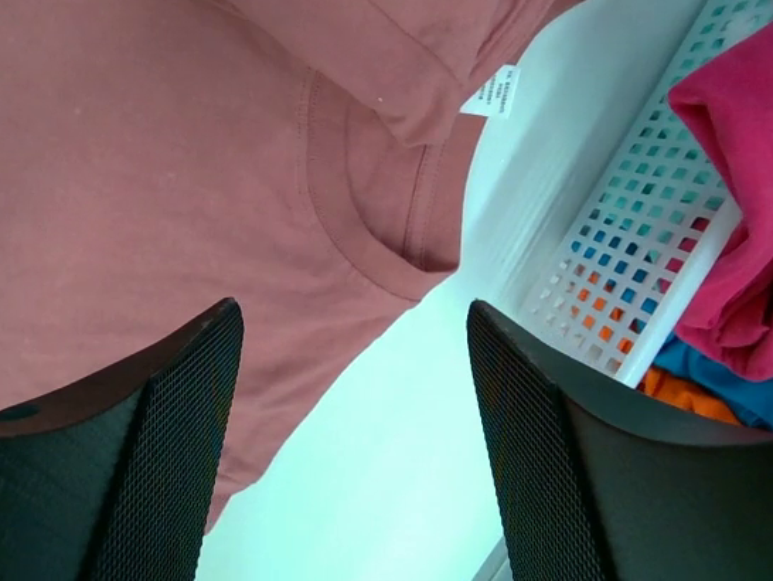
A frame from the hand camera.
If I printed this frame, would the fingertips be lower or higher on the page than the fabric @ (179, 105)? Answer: In the frame, the fingertips appear lower than the fabric @ (179, 105).
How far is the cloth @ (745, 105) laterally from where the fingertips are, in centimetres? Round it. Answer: Roughly 13 cm right.
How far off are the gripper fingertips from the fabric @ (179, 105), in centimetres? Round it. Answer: About 13 cm from the fabric @ (179, 105).
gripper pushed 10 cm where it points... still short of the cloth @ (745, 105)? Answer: no
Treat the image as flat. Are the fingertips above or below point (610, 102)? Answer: In the image, the fingertips are below point (610, 102).
